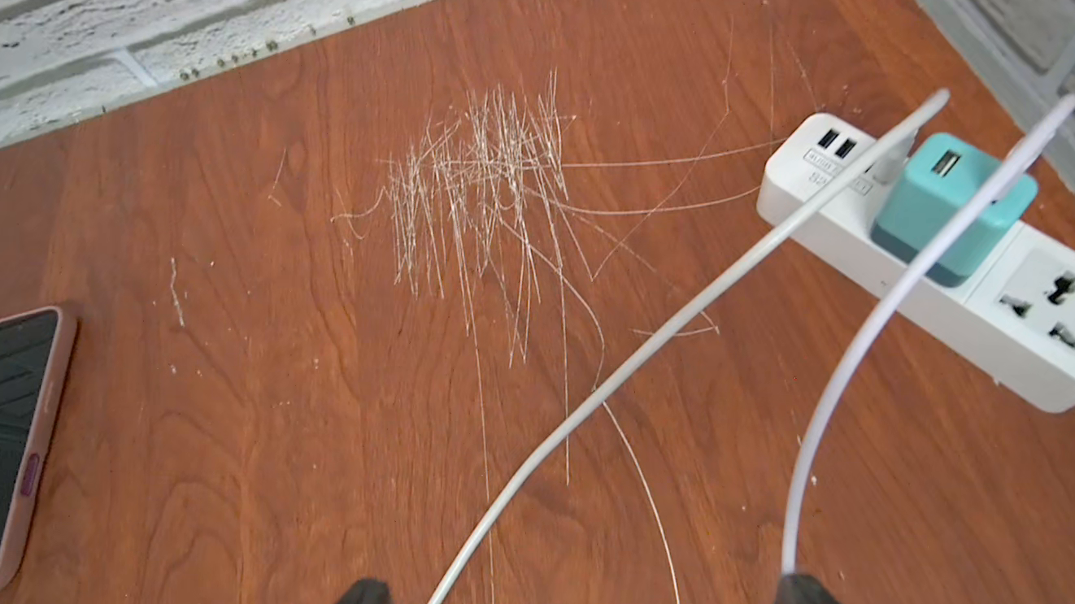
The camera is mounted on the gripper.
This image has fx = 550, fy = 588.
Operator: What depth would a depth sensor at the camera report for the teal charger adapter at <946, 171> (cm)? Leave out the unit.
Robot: 20.7
